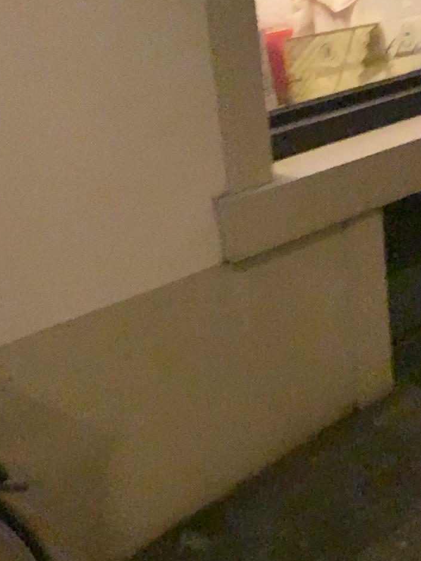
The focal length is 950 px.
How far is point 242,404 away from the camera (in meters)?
2.35

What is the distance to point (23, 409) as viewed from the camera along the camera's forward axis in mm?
1898

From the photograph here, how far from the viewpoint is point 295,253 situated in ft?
7.93

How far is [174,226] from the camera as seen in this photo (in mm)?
2131

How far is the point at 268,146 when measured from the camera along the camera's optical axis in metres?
2.61

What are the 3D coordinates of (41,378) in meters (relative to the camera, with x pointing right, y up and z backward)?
(-0.35, -0.20, -1.92)

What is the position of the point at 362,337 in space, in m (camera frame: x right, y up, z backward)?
(0.42, -0.16, -2.65)

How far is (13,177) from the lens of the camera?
5.97 ft

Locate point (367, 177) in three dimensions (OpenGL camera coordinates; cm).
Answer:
(40, 27, -252)

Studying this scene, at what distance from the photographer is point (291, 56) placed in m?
3.16

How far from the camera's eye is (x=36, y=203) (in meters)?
1.86

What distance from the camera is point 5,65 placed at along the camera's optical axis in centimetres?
177
